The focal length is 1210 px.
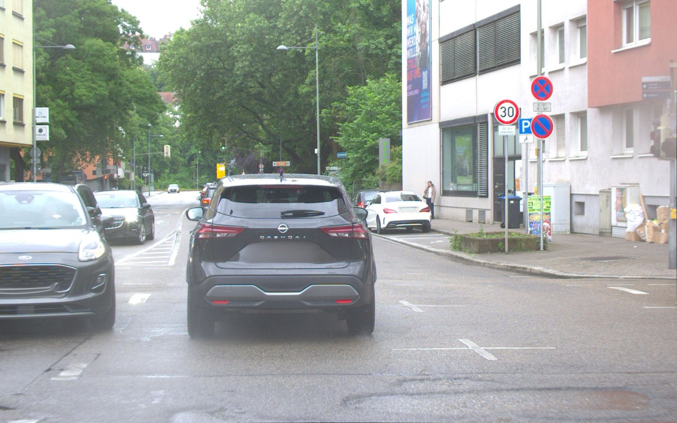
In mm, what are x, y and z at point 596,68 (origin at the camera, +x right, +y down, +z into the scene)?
(7516, -3987, 34884)

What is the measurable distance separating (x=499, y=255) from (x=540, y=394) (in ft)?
60.9

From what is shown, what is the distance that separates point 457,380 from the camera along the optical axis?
9336 millimetres

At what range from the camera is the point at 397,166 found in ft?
194

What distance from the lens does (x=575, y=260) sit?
81.6 ft

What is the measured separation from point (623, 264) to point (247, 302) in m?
14.6

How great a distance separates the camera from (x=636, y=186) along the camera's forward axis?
104 ft

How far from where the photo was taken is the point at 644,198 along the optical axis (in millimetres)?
31415

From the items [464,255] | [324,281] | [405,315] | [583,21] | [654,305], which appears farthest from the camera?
[583,21]

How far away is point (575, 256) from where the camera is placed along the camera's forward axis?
25532 millimetres

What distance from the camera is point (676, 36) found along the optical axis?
96.1 feet

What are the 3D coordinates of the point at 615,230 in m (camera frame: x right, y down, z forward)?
(7.64, 0.62, 33.06)

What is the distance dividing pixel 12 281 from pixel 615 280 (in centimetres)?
1173

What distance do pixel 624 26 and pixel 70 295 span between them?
77.2 feet

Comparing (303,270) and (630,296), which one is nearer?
(303,270)

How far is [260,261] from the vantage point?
10747 millimetres

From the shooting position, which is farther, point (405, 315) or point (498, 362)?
point (405, 315)

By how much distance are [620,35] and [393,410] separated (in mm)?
26089

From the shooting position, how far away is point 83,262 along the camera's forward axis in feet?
38.8

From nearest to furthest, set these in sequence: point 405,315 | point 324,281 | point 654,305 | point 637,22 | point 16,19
point 324,281 < point 405,315 < point 654,305 < point 637,22 < point 16,19

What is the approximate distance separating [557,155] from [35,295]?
92.3 feet

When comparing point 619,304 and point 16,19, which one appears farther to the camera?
point 16,19

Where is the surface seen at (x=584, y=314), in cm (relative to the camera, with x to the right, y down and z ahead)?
(286, 123, 1390)
